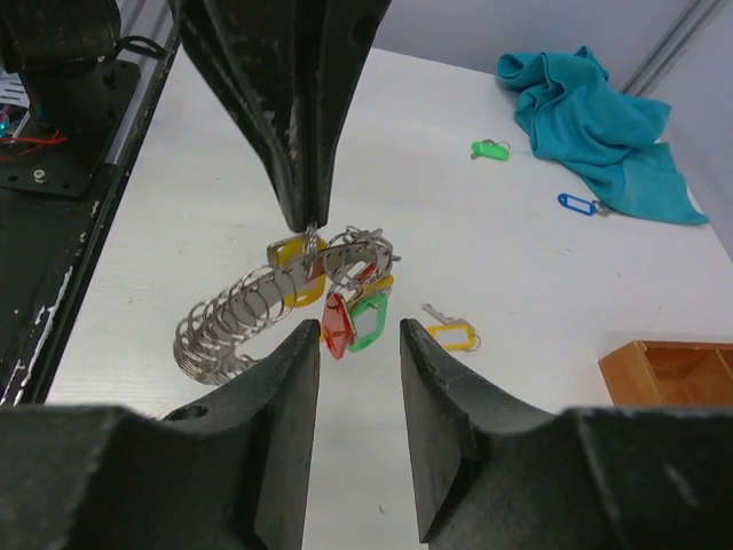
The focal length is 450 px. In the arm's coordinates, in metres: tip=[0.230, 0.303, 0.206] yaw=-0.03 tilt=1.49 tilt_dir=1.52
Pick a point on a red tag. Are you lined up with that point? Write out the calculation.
Red tag: at (337, 321)
Spot straight below the gripper: (289, 459)
Error right in the picture ≈ -0.002 m
Error up in the picture ≈ 0.020 m
Picture right, in the arm's axes = (cos(yaw), sin(yaw)) = (cos(-0.03), sin(-0.03)) = (1.000, -0.030)
Picture up, in the arm's axes = (-sin(yaw), cos(yaw)) = (0.030, 1.000)
Move = error right × picture right + error up × picture up = -0.002 × (1.000, -0.030) + 0.020 × (0.030, 1.000) = (-0.001, 0.020) m
Goal = tip + move = (0.230, 0.303) + (-0.001, 0.020) = (0.229, 0.323) m
Distance to move = √((-0.001)² + 0.020²) = 0.02002 m
Lined up (within 0.02 m)? 0.02002 ≥ 0.02, so no
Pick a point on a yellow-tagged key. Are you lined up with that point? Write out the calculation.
Yellow-tagged key: at (283, 251)
Spot straight below the gripper: (289, 459)
Error right in the picture ≈ -0.028 m
Error up in the picture ≈ 0.032 m
Picture right, in the arm's axes = (cos(yaw), sin(yaw)) = (cos(-0.03), sin(-0.03)) = (1.000, -0.030)
Picture up, in the arm's axes = (-sin(yaw), cos(yaw)) = (0.030, 1.000)
Move = error right × picture right + error up × picture up = -0.028 × (1.000, -0.030) + 0.032 × (0.030, 1.000) = (-0.027, 0.033) m
Goal = tip + move = (0.230, 0.303) + (-0.027, 0.033) = (0.203, 0.336) m
Distance to move = √((-0.027)² + 0.033²) = 0.043 m
Lined up (within 0.02 m)? 0.043 ≥ 0.02, so no
